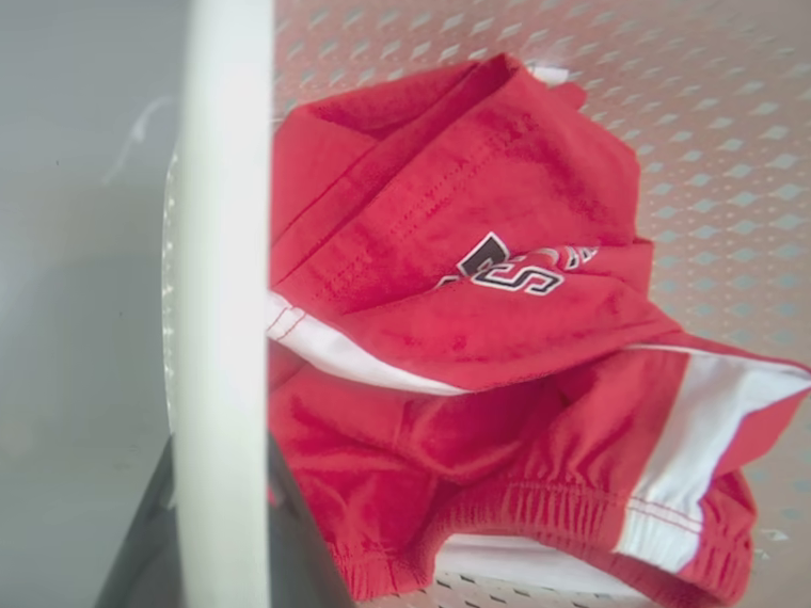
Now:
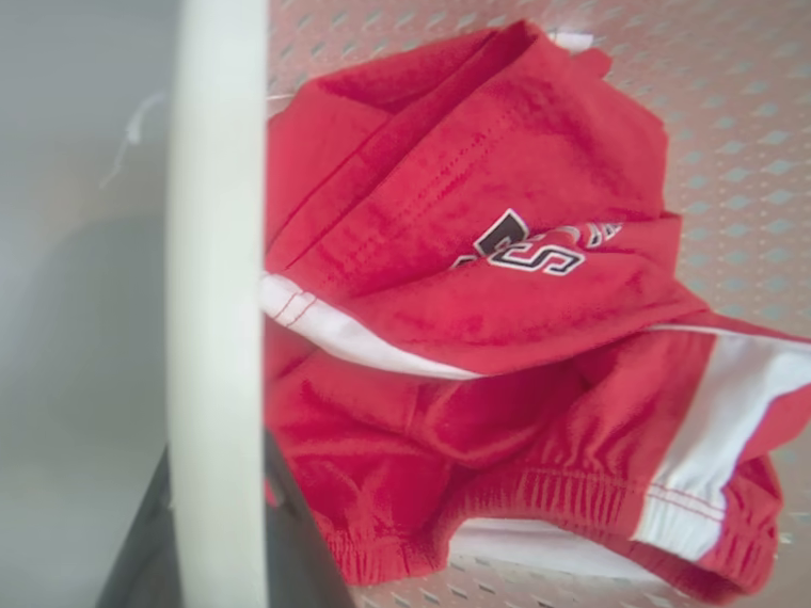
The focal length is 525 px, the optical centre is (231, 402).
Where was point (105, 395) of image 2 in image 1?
[78, 118]
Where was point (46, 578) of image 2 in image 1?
[38, 222]
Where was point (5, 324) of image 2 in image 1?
[26, 66]
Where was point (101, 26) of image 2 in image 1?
out of view
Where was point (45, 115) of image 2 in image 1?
out of view
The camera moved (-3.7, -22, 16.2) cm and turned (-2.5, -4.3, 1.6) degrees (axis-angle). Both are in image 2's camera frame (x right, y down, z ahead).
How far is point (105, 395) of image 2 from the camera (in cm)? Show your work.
Same point in image 1: (78, 118)
Lens distortion: small
With the camera's turn undone = (78, 118) rotated by (2.5, 4.3, -1.6) degrees = (109, 98)
Parallax in y = 98 − 395 = -297 px
Pixels from centre = 98 − 402 = -304 px
Depth = (focal length × move down − pixels from centre × move ahead) ÷ parallax = (525 × (-22) − (-304) × 16.2) ÷ (-297) = (-11550 − (-4924.8)) ÷ (-297) = -6625.2 ÷ (-297) = 22.3 cm
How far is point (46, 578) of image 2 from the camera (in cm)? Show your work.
Same point in image 1: (38, 222)
Lens distortion: small
With the camera's turn undone = (38, 222) rotated by (2.5, 4.3, -1.6) degrees = (74, 206)
Parallax in y = 206 − 578 = -372 px
Pixels from centre = 206 − 402 = -196 px
Depth = (focal length × move down − pixels from centre × move ahead) ÷ parallax = (525 × (-22) − (-196) × 16.2) ÷ (-372) = (-11550 − (-3175.2)) ÷ (-372) = -8374.8 ÷ (-372) = 22.5 cm
